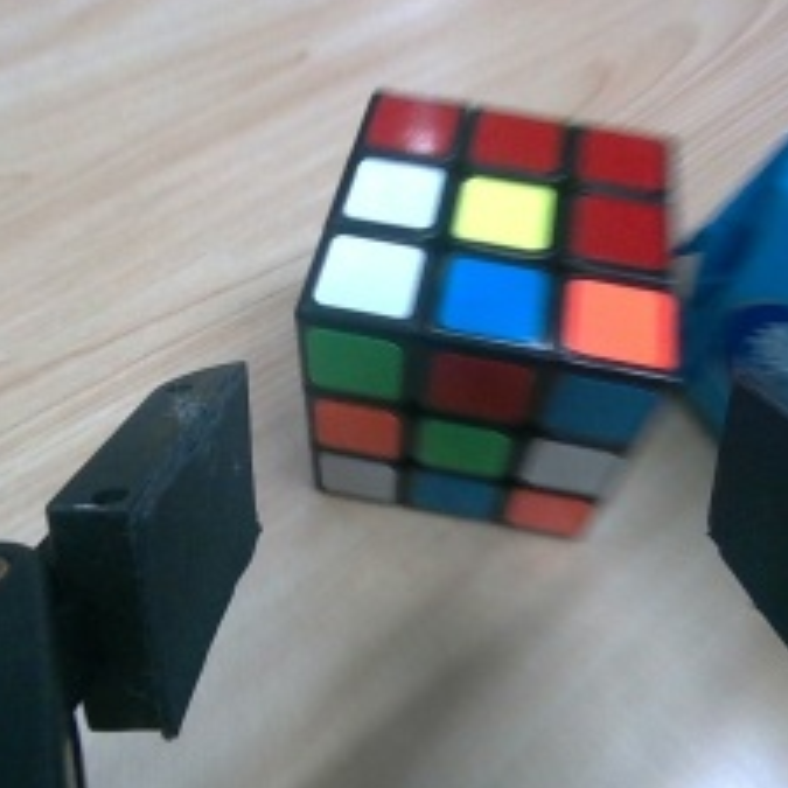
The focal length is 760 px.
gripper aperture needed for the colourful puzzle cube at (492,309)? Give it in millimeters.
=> about 56 millimeters
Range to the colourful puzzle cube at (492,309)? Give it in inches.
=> about 4.4 inches
